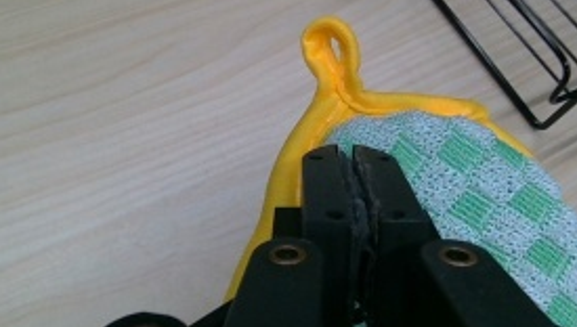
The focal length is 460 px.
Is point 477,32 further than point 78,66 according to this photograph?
Yes

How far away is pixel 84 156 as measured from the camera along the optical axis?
0.232m

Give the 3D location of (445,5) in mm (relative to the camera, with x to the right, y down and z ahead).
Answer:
(100, -100, 284)

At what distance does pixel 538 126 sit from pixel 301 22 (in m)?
0.150

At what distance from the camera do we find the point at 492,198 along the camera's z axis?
0.394 feet

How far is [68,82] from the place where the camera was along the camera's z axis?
0.816 feet

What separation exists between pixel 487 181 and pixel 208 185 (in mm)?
142

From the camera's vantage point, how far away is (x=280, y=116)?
24.7cm

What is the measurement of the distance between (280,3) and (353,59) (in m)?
0.151

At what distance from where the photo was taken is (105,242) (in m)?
0.214

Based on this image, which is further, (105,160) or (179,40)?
(179,40)

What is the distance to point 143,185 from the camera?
0.227 m

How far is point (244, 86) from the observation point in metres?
0.254

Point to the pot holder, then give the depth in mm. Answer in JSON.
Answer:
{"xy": [494, 193], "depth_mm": 120}

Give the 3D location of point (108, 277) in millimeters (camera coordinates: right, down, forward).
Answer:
(-81, 51, 208)

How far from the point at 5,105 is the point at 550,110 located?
301 mm

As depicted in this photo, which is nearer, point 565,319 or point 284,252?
point 284,252

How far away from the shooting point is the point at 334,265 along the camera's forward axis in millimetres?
82
